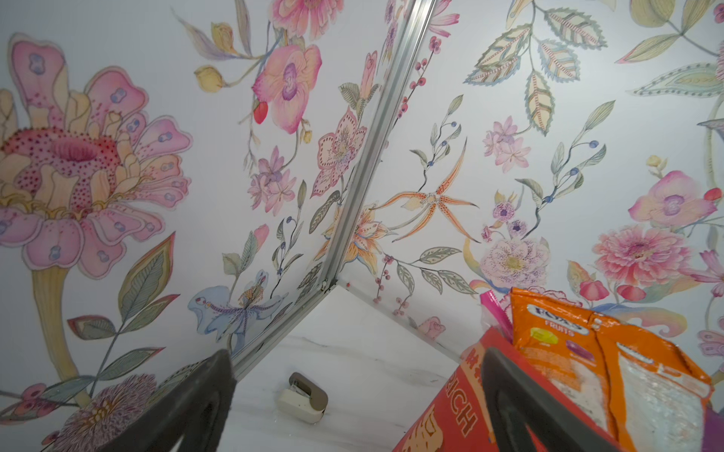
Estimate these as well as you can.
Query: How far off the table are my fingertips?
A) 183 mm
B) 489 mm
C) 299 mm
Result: C
